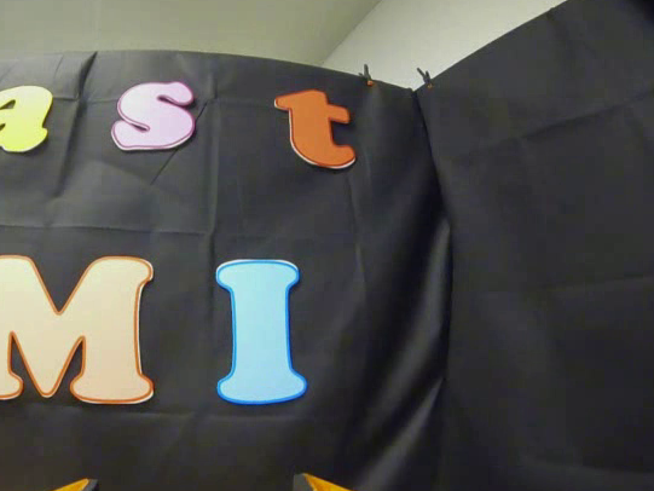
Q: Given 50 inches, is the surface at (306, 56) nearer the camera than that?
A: No.
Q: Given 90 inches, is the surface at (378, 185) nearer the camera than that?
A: Yes.
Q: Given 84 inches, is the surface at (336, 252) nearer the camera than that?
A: Yes.
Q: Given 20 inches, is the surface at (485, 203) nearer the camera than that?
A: No.
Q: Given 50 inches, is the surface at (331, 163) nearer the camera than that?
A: Yes.
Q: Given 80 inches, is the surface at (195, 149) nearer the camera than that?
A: Yes.
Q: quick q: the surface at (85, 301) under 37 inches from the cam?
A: Yes.
